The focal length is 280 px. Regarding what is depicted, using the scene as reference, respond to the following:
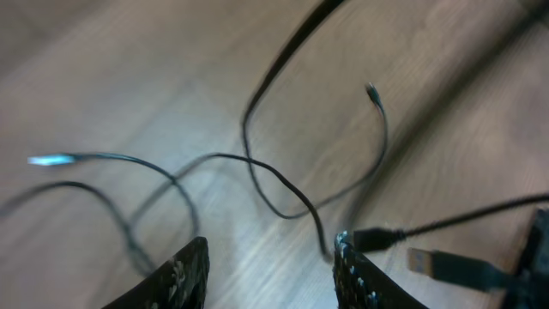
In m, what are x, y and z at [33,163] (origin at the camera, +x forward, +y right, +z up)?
(0.321, -0.283, -0.010)

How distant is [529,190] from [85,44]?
2.498ft

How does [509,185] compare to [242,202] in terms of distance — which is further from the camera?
[509,185]

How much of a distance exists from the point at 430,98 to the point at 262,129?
0.314 m

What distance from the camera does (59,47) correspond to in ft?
1.169

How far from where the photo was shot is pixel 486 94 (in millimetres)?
530

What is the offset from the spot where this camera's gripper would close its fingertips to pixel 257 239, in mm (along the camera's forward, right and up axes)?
(271, -22, -77)

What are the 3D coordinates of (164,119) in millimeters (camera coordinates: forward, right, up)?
(369, -148, 47)

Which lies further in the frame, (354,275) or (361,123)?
(361,123)

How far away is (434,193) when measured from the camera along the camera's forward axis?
0.450m

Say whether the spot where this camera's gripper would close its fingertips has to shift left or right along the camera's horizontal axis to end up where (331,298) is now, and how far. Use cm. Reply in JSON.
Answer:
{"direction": "right", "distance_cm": 7.6}

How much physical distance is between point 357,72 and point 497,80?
31.6cm

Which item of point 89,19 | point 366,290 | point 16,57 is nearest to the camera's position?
point 366,290

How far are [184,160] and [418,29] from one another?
484 millimetres

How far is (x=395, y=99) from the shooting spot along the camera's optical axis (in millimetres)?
472

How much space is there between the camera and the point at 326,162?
41.4 cm

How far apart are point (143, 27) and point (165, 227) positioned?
277mm

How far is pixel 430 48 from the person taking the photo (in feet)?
1.701

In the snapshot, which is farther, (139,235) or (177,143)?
(177,143)

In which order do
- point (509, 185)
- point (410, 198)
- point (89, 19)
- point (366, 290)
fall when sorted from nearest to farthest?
point (366, 290) < point (89, 19) < point (410, 198) < point (509, 185)

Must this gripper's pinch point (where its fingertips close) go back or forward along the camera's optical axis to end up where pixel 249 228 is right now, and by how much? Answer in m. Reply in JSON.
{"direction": "forward", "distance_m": 0.271}

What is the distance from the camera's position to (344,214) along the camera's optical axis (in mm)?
404

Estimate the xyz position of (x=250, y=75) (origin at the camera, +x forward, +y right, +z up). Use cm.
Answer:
(41.5, -3.7, 11.7)

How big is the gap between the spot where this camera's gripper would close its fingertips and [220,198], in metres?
0.280

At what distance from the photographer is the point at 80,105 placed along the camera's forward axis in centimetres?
34.8

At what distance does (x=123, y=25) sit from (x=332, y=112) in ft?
1.064

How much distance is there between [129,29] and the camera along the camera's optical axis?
0.384 metres
